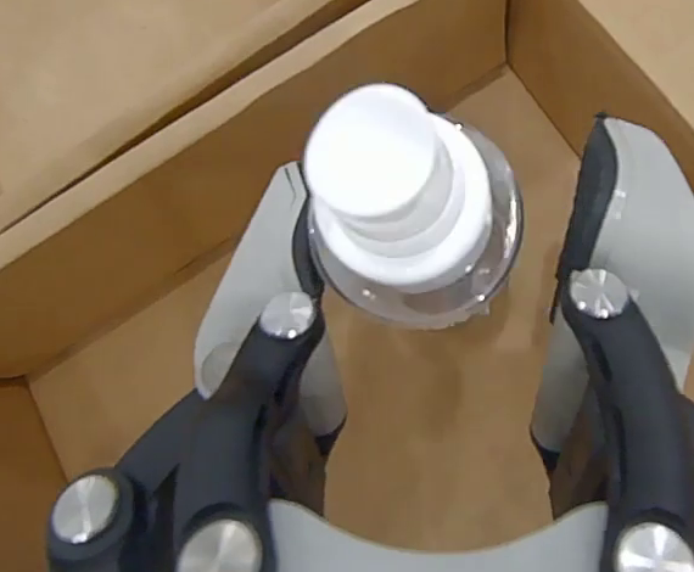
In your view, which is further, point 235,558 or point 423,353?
point 423,353

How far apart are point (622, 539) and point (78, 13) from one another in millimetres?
269

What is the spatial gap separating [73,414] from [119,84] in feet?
0.40

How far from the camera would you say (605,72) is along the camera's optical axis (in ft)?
0.45

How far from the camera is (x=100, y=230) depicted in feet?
0.56

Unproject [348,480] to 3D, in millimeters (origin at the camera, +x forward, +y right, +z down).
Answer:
(203, 1, 61)

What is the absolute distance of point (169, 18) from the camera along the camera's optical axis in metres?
0.23

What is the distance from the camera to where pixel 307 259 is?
0.345 feet

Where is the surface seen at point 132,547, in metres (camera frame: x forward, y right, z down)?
(0.078, -0.024, 0.030)

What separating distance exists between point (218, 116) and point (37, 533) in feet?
0.46

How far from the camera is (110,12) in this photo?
0.24 meters

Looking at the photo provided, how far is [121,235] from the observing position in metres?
0.18

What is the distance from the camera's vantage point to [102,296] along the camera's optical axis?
205mm

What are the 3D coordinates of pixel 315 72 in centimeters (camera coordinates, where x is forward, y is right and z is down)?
(14.8, -1.0, -5.5)

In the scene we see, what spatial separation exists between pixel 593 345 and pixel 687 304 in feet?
0.08

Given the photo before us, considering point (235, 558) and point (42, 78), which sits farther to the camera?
point (42, 78)

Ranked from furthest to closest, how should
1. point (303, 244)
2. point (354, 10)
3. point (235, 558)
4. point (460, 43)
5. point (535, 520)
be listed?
1. point (535, 520)
2. point (460, 43)
3. point (354, 10)
4. point (303, 244)
5. point (235, 558)

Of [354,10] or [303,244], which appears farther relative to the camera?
[354,10]

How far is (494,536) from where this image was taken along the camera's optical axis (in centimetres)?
19.0

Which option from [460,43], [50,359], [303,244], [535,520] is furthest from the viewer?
[50,359]

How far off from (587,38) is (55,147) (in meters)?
0.20

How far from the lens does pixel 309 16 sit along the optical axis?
14.6cm
